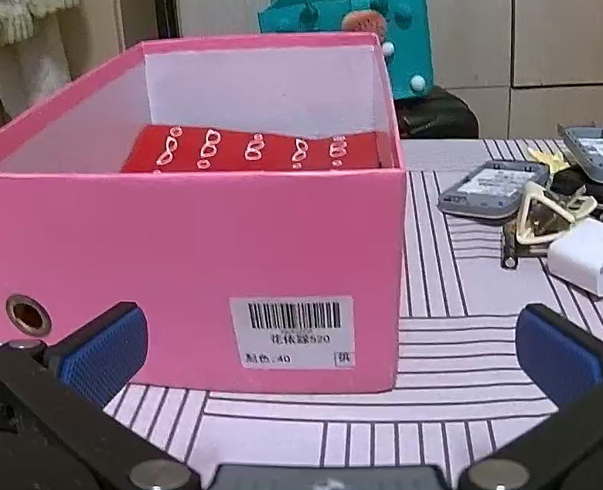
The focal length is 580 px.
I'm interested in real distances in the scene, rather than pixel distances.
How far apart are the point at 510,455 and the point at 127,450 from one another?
1.85 inches

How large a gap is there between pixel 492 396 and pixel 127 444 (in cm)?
21.9

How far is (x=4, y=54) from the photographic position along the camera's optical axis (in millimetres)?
1129

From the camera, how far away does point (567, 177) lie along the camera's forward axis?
1.339 feet

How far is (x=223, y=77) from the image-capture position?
47.7 cm

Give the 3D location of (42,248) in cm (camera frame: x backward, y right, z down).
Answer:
(-23.8, -11.4, 0.4)

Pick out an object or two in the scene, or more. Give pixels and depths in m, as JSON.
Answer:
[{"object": "red patterned case", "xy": [257, 149], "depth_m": 0.469}, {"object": "striped table", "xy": [442, 393], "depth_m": 0.258}, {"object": "pink open box", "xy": [195, 238], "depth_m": 0.224}]

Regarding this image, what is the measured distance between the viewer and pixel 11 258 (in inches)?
9.64

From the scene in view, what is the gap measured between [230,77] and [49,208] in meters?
0.284

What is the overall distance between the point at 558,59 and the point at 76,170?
1.156m

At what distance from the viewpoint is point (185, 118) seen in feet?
1.645

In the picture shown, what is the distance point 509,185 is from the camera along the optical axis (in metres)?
0.413

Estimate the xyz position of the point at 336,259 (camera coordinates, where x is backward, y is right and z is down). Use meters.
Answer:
(-0.223, 0.013, 0.005)

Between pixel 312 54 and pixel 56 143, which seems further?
pixel 312 54

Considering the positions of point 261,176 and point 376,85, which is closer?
point 261,176

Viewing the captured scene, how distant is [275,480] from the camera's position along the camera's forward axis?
62 millimetres

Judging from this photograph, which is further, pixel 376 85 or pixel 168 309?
pixel 376 85

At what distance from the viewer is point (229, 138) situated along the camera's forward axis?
1.581 ft
